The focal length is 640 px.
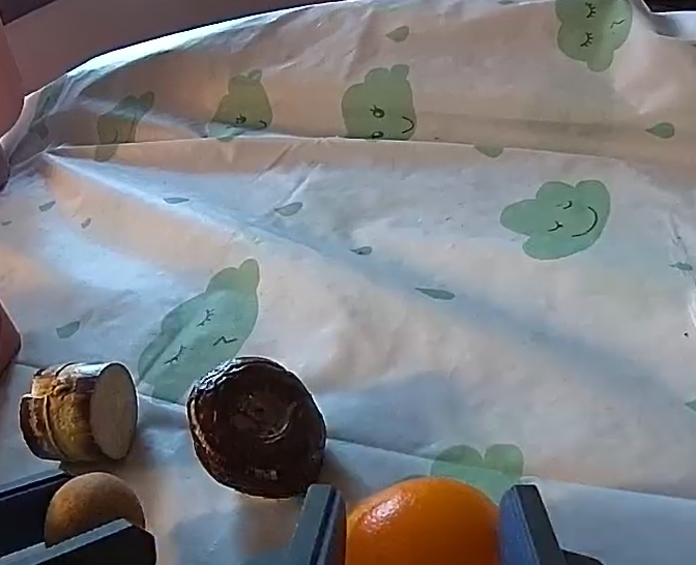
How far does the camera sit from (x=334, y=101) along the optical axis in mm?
350

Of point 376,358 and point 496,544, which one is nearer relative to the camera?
point 496,544

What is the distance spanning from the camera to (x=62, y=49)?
113.7cm

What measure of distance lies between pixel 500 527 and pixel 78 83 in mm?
463

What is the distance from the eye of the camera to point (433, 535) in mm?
108

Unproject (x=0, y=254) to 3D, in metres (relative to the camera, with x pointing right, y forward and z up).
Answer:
(-0.210, 0.343, 0.021)

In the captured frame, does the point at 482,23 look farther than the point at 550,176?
Yes

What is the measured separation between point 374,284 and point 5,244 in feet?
0.834

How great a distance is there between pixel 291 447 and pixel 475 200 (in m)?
0.155

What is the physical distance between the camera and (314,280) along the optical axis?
238 millimetres

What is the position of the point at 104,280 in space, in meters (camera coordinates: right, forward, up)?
(-0.116, 0.286, 0.002)

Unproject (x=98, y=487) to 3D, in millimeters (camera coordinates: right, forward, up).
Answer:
(-63, 145, -50)

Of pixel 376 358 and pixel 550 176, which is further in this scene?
pixel 550 176

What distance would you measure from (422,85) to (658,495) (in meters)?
0.250

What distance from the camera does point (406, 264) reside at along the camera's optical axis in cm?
24.5

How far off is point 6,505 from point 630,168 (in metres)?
0.278

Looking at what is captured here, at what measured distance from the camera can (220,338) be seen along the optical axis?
0.756ft

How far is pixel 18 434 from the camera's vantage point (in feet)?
0.702

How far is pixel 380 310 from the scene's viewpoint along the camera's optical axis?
8.59 inches

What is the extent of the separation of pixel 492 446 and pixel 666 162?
18.0 centimetres

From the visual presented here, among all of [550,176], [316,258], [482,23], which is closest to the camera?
[316,258]

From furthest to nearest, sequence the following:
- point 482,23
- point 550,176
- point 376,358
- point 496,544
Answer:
point 482,23 → point 550,176 → point 376,358 → point 496,544

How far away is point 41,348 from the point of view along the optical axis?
257mm
